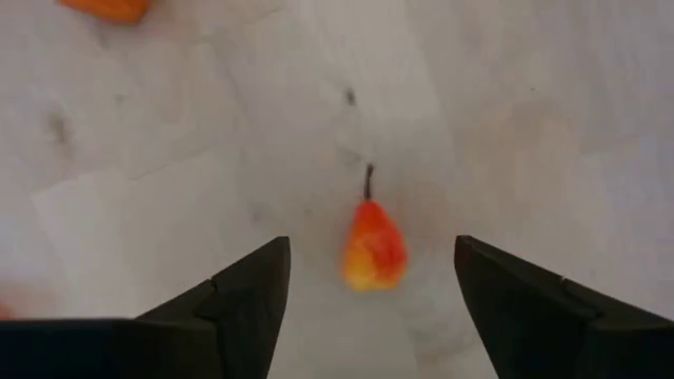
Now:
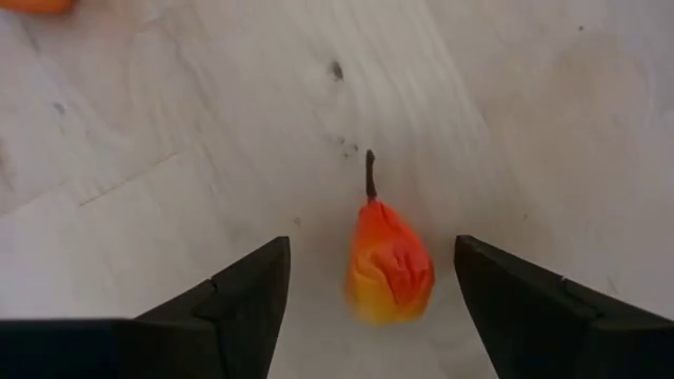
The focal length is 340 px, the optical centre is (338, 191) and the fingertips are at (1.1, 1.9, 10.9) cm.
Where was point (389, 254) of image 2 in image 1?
[377, 240]
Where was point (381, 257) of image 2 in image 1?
[371, 242]
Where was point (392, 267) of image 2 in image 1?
[378, 250]
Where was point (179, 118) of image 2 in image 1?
[219, 118]
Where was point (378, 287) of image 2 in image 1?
[366, 265]
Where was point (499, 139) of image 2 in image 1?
[466, 163]
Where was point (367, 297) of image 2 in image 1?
[356, 271]
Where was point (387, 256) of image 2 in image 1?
[375, 242]
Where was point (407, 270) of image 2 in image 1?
[389, 253]
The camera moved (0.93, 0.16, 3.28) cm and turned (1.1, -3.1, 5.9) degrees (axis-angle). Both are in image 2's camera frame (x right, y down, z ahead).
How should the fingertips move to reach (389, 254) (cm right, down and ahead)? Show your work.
Same point in image 1: (377, 240)
Lens distortion: small
With the camera's turn undone = (377, 240) rotated by (-1.1, 3.1, -5.9) degrees = (401, 242)
Shift in x = 401 - 389 = 12 px
Pixels from centre = 401 - 338 = 63 px
Depth = (focal length · move right - pixels from centre · move ahead) / shift = (340 · 0.93 - 63 · 3.28) / 12 = (316.2 - 206.64) / 12 = 109.56 / 12 = 9.1 cm
Right of the camera = (x - centre x) · depth / focal length = (389 - 338) · 9.1 / 340 = 1.4 cm
Down from the camera = (y - centre y) · depth / focal length = (254 - 191) · 9.1 / 340 = 1.7 cm
Offset = (right, down, depth) - fingertips = (1.4, 1.7, 9.1) - (1.1, 1.9, 10.9) = (0.3, -0.2, -1.8) cm
Between the fingers? yes
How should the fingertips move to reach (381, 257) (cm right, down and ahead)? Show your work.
Same point in image 1: (371, 242)
Lens distortion: small
With the camera's turn undone = (371, 242) rotated by (-1.1, 3.1, -5.9) degrees = (395, 244)
Shift in x = 395 - 381 = 14 px
Pixels from centre = 395 - 338 = 57 px
Depth = (focal length · move right - pixels from centre · move ahead) / shift = (340 · 0.93 - 57 · 3.28) / 14 = (316.2 - 186.96) / 14 = 129.24 / 14 = 9.2 cm
Right of the camera = (x - centre x) · depth / focal length = (381 - 338) · 9.2 / 340 = 1.2 cm
Down from the camera = (y - centre y) · depth / focal length = (257 - 191) · 9.2 / 340 = 1.8 cm
Offset = (right, down, depth) - fingertips = (1.2, 1.8, 9.2) - (1.1, 1.9, 10.9) = (0.1, -0.1, -1.7) cm
Between the fingers? yes
